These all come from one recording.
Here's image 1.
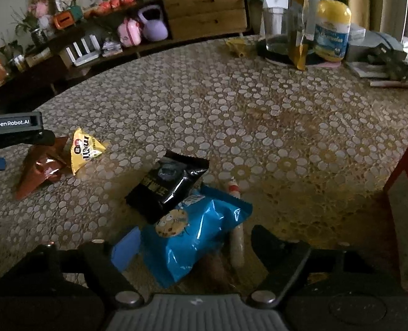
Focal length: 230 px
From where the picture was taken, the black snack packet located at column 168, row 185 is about 0.196 m away.
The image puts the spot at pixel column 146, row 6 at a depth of 1.207 m.
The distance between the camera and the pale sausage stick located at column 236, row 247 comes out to 0.169 m.
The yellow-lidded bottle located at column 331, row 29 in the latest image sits 0.285 m from the camera.
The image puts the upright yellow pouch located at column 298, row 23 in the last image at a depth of 0.282 m.
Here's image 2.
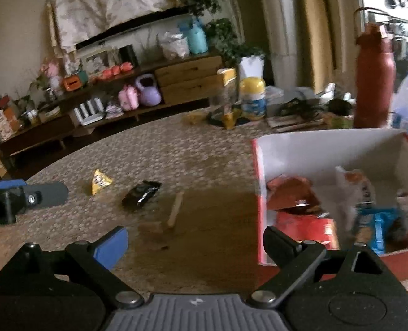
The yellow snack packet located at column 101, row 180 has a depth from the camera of 0.488 m.
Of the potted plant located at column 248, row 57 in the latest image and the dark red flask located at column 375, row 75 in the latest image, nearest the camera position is the dark red flask.
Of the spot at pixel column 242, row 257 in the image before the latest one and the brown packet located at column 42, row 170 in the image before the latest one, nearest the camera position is the spot at pixel column 242, row 257 in the image before the latest one.
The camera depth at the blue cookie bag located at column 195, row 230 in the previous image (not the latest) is 0.150 m.
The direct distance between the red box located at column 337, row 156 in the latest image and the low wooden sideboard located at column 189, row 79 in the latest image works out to 1.483 m.
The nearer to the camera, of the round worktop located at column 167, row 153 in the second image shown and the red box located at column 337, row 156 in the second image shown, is the red box.
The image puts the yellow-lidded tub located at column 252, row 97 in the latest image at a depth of 0.552 m.
